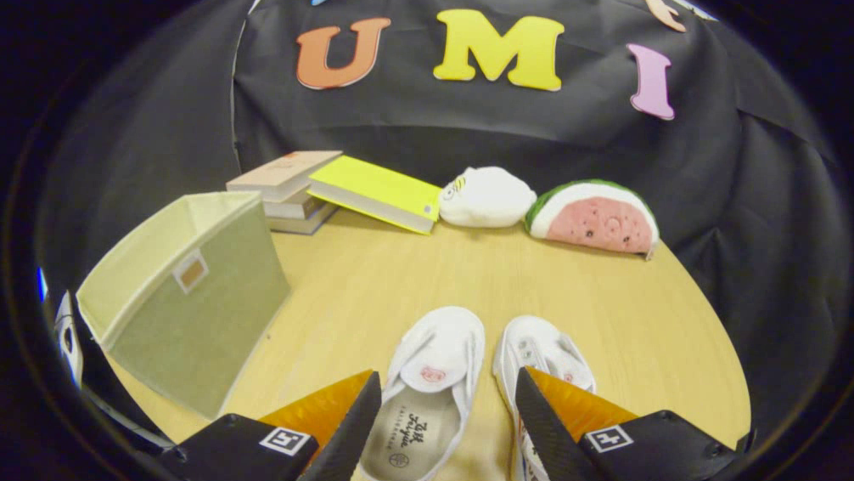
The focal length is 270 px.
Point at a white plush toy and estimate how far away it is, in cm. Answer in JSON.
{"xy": [486, 196], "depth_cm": 50.1}
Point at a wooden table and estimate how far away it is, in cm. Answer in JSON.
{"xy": [620, 307], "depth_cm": 35.4}
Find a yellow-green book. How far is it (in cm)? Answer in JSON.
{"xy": [379, 192], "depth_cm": 49.9}
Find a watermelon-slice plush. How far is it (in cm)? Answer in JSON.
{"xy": [593, 217], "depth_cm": 45.6}
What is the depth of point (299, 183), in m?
0.458
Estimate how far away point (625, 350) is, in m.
0.283
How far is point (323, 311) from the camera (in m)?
0.326
